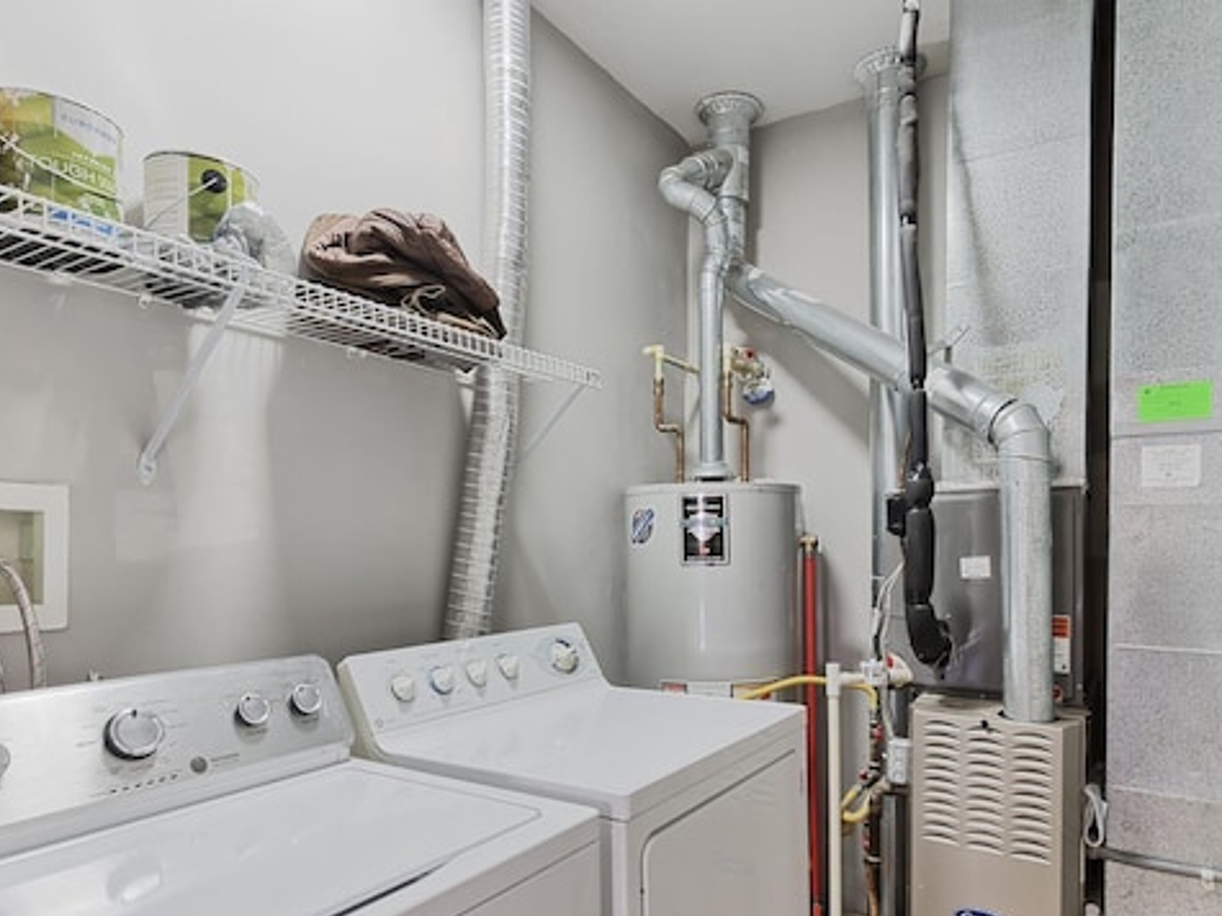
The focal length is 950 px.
- Distance of the brown folded tarp at (402, 266) from the lens?
- 1.58m.
